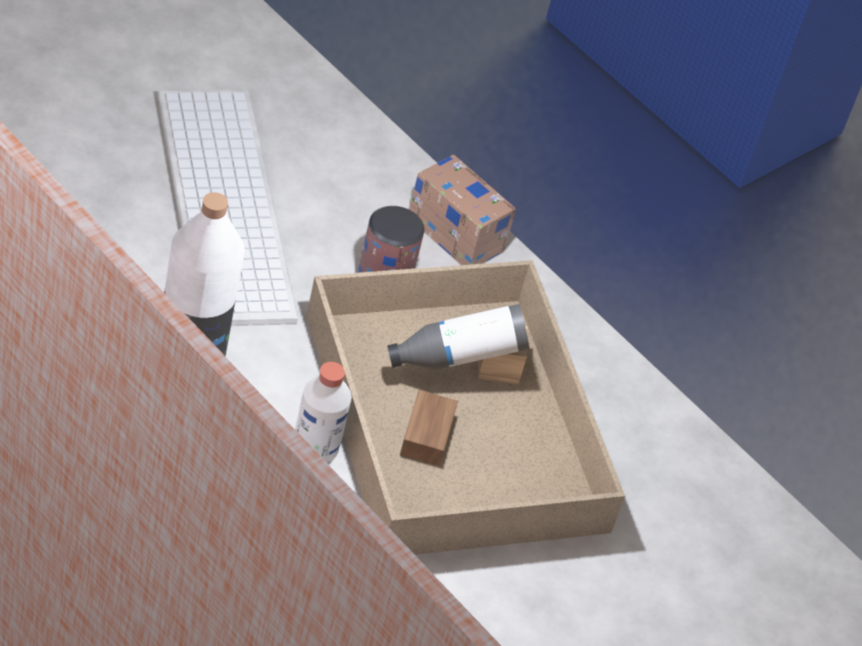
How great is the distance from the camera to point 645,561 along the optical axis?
3106mm

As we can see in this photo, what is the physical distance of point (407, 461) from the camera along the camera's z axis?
314.2cm

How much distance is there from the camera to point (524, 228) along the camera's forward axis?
172.06 inches

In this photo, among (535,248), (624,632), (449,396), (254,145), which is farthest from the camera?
(535,248)

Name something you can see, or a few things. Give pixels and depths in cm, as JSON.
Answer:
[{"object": "keyboard", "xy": [236, 170], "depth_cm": 342.0}, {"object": "bottle", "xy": [463, 340], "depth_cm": 316.9}]

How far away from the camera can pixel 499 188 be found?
442.7cm

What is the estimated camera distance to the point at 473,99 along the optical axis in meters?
4.58

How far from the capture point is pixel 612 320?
4.26 meters

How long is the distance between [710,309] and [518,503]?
1.36m

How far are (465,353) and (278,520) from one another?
2.383ft

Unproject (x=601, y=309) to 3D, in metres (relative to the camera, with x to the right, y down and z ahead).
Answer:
(0.290, -0.022, 4.269)

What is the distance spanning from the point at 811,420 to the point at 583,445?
1100mm

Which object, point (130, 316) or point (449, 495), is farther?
point (449, 495)

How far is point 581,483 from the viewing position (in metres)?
3.17

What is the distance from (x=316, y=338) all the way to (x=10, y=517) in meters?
0.48

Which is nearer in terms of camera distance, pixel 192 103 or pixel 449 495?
pixel 449 495

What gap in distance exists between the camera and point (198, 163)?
341.5cm

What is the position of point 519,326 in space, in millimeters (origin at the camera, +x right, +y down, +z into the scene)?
(112, 5, 3169)
